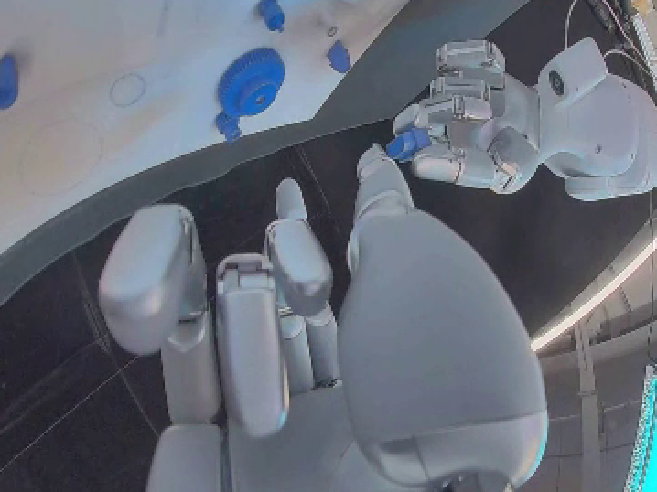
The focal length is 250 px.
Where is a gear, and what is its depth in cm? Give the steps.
Location: (251, 83)
Edges: (223, 112), (279, 56)
Apparent span = sqrt((279 - 223)^2 + (112 - 56)^2) = 79 px
Physical span: about 5.8 cm
Depth = focal length * physical span / apparent span = 250 * 5.8 / 79 = 18.4 cm
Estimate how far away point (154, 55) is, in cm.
10.0
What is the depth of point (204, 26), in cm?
11.1
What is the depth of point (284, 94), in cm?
24.6
